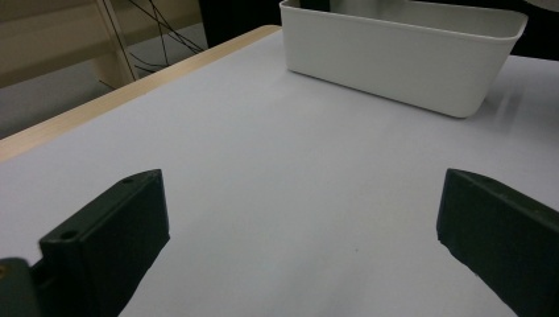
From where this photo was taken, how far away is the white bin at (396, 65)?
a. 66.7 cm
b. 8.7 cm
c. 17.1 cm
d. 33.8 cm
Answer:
d
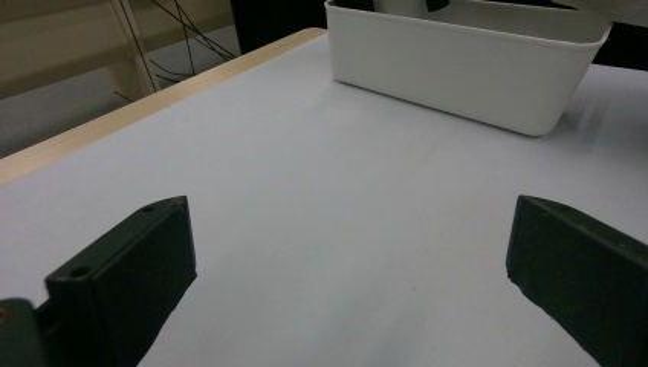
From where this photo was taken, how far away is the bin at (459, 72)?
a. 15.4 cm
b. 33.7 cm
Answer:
b
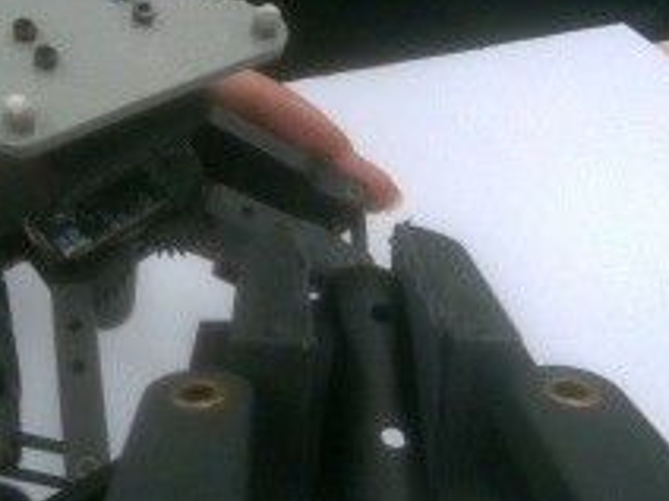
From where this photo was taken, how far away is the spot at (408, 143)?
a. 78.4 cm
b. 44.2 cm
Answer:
b
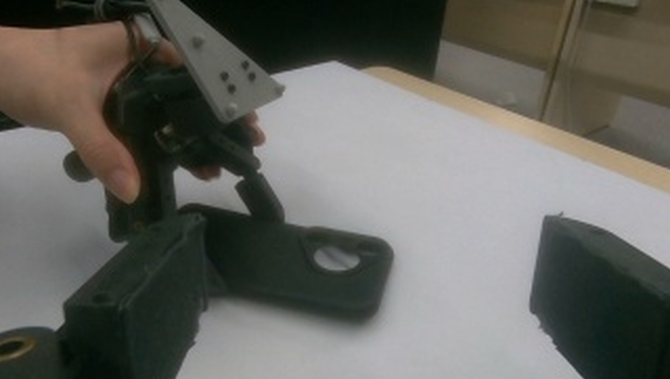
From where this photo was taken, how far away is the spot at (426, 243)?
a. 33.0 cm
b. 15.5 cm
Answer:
a
